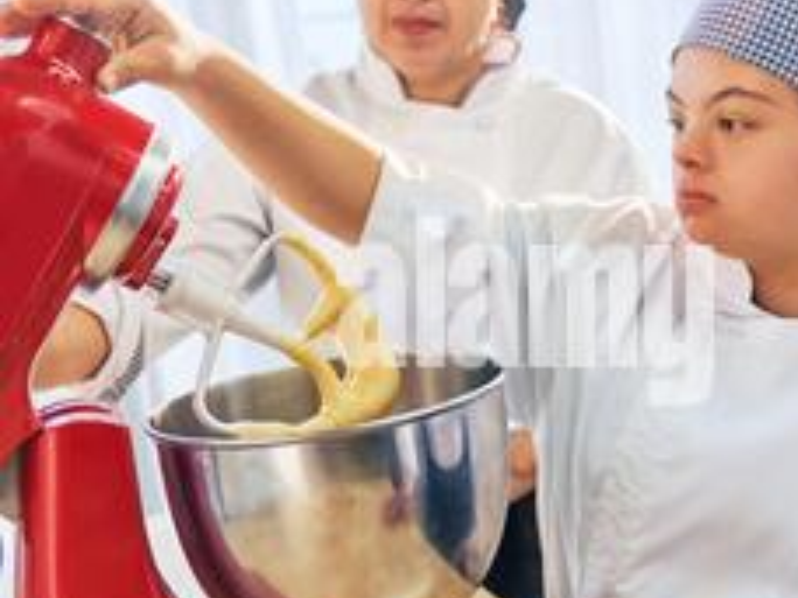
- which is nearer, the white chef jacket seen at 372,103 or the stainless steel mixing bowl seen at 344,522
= stainless steel mixing bowl
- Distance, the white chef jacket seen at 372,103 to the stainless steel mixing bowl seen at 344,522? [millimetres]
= 1048
